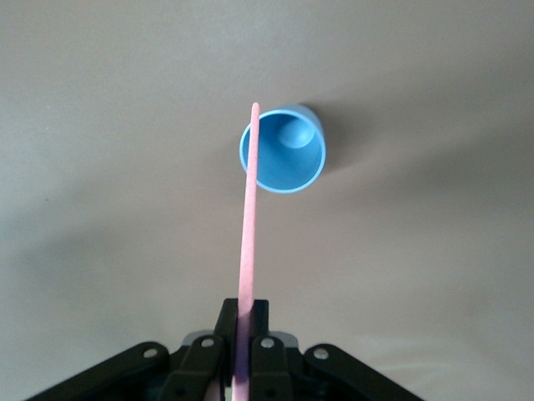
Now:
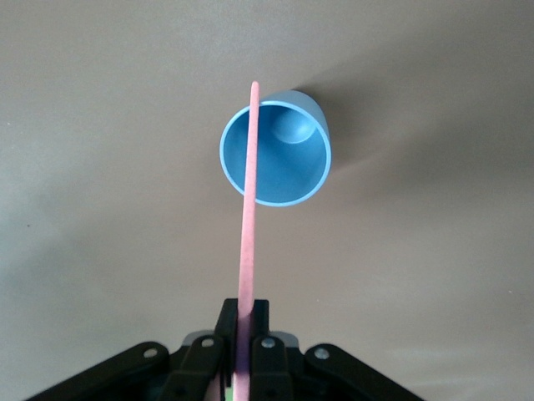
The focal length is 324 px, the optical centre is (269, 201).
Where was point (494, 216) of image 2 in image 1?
[450, 222]
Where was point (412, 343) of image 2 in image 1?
[378, 331]
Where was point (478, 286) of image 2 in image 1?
[435, 281]
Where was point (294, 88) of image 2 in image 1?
[300, 103]
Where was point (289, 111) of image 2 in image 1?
[294, 120]
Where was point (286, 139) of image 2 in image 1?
[289, 143]
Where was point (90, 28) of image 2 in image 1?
[136, 36]
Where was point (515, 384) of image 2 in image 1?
[460, 371]
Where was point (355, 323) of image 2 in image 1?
[330, 309]
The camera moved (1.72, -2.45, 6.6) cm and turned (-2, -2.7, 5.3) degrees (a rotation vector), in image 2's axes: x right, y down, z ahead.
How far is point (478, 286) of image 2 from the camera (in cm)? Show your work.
In image 1: (435, 281)
Lens distortion: small
Corrected for the turn = (435, 281) rotated by (2, 2.7, -5.3) degrees = (460, 254)
Shift in y = 254 − 286 = -32 px
Pixels from centre = 254 − 201 = 53 px
Depth = (focal length × move down − pixels from centre × move ahead) ÷ shift = (324 × (-2.45) − 53 × 6.6) ÷ (-32) = (-793.8 − 349.8) ÷ (-32) = -1143.6 ÷ (-32) = 35.7 cm
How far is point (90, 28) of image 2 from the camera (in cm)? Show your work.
In image 1: (136, 36)
Lens distortion: small
Corrected for the turn = (136, 36) rotated by (2, 2.7, -5.3) degrees = (136, 37)
Shift in x = 136 − 90 = 46 px
Pixels from centre = 136 − 269 = -133 px
Depth = (focal length × move right − pixels from centre × move ahead) ÷ shift = (324 × 1.72 − (-133) × 6.6) ÷ 46 = (557.28 − (-877.8)) ÷ 46 = 1435.08 ÷ 46 = 31.2 cm
